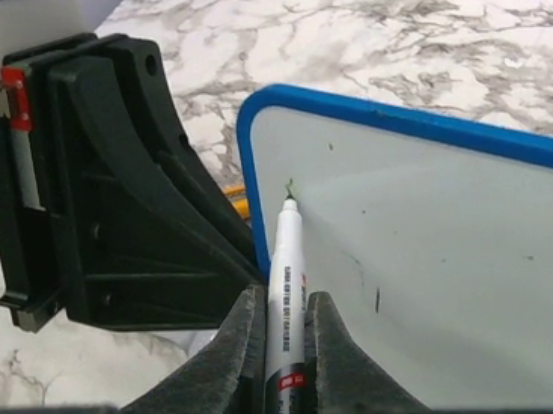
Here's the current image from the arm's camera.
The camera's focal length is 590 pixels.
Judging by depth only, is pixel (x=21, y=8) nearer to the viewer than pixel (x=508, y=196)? no
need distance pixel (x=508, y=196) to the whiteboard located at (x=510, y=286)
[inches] 1.2 in
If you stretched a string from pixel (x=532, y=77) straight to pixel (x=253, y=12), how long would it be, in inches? 12.0 in
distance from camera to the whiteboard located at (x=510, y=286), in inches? 6.3 in
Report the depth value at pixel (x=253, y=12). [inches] 24.1 in
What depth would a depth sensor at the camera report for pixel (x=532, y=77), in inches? 16.4 in
